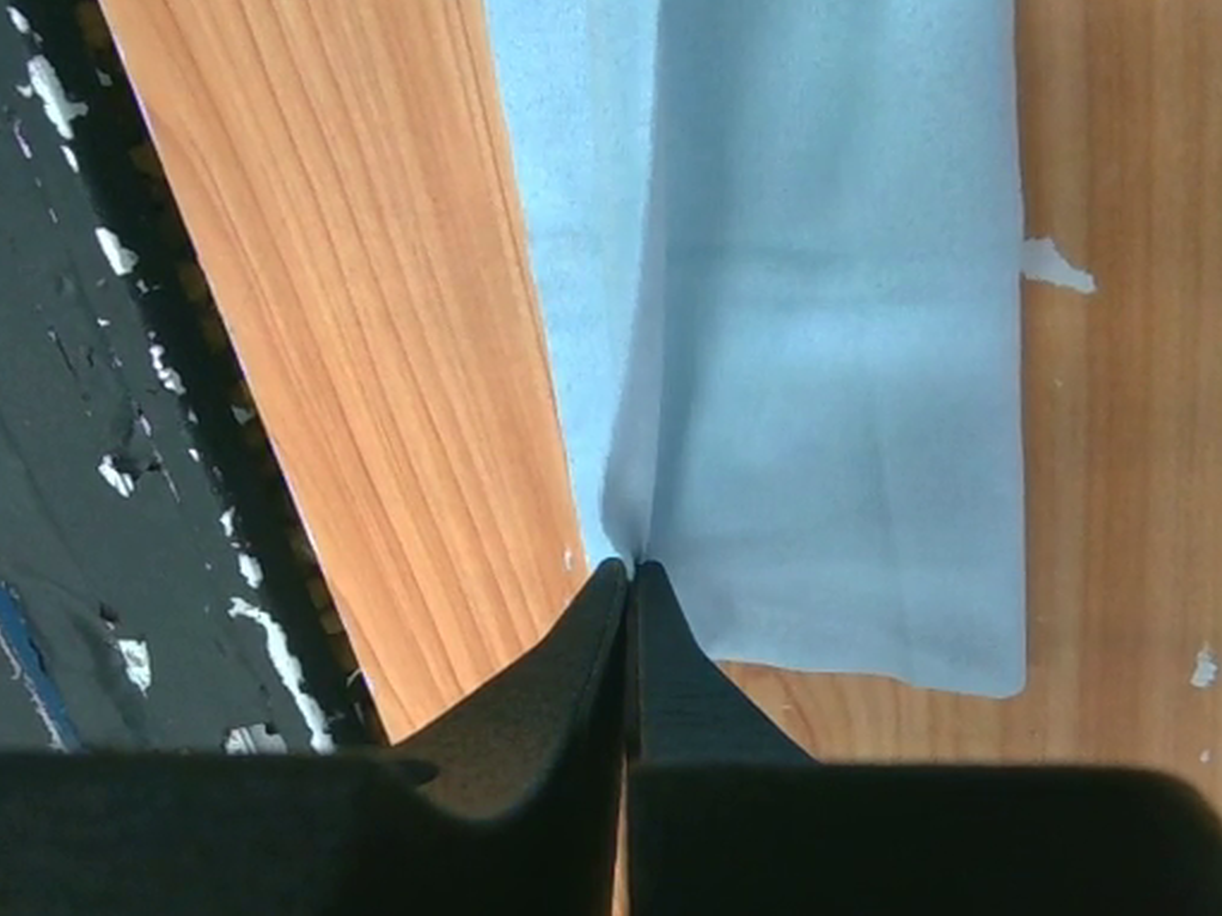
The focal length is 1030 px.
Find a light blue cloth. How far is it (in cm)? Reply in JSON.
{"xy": [754, 32], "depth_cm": 11.8}
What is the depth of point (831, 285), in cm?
12.9
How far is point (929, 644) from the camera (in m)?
0.149
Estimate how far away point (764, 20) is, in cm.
11.7
